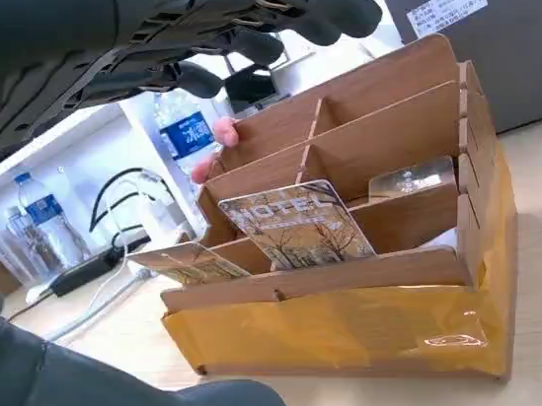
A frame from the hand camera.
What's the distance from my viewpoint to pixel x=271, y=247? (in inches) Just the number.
8.7
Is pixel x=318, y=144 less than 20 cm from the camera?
No.
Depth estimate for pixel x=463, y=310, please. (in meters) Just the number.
0.186
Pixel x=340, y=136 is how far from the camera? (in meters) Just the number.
0.293
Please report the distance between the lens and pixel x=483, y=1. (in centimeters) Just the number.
38.0
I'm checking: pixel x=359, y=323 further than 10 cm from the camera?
Yes.
